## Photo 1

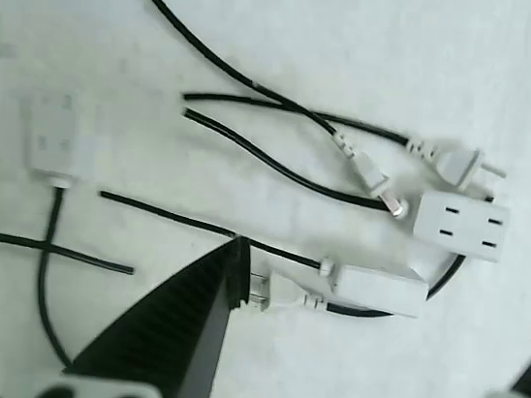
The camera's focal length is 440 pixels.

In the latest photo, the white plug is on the right.
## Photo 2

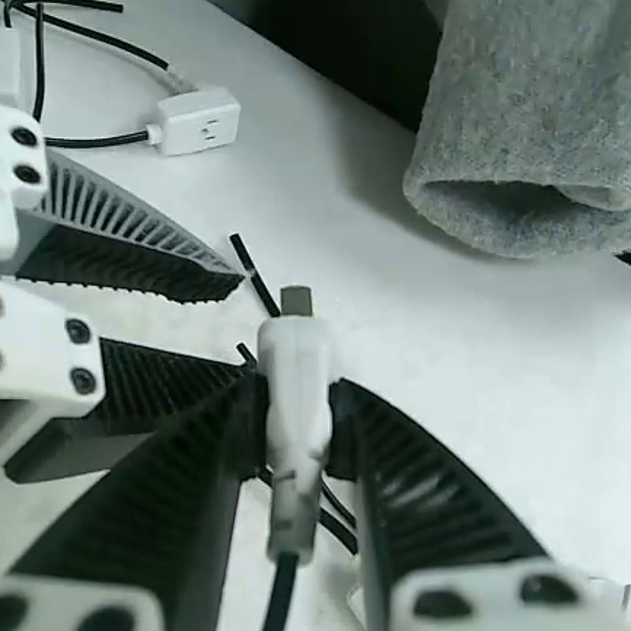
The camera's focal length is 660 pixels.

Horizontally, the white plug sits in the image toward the left.
